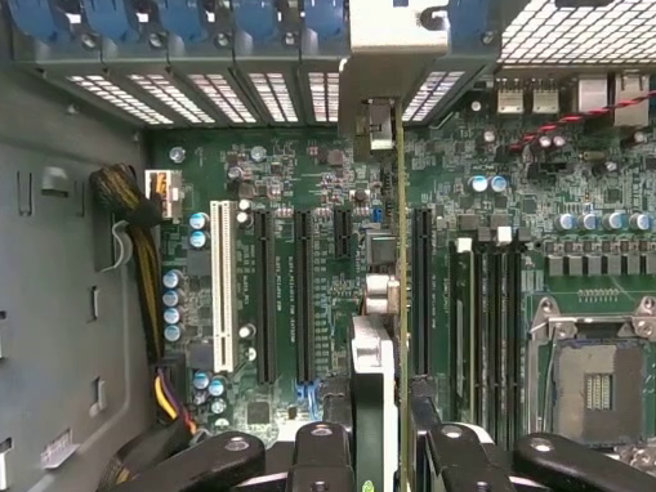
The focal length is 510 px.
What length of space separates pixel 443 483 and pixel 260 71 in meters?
0.134

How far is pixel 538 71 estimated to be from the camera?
0.227 m

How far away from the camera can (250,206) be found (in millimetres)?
262

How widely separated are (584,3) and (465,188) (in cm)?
13.5

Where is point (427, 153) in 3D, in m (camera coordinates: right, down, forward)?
(0.052, -0.048, 0.262)

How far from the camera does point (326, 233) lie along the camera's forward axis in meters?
0.263

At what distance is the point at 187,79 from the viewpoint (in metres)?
0.174

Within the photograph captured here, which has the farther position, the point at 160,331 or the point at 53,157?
the point at 160,331

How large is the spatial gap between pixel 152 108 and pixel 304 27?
0.096m

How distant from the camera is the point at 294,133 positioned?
0.262 metres

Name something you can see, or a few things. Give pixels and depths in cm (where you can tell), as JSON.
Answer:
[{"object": "motherboard", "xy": [311, 183], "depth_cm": 26.2}, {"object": "gpu", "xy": [392, 311]}]

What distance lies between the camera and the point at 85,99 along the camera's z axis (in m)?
0.195

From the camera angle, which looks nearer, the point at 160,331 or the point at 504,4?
the point at 504,4

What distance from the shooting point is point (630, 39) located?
19.2 centimetres

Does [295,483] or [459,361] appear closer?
[295,483]

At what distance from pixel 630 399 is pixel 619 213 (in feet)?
0.329

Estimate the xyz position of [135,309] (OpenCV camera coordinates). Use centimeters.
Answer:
(-9.3, 3.1, 25.0)

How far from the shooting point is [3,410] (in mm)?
152
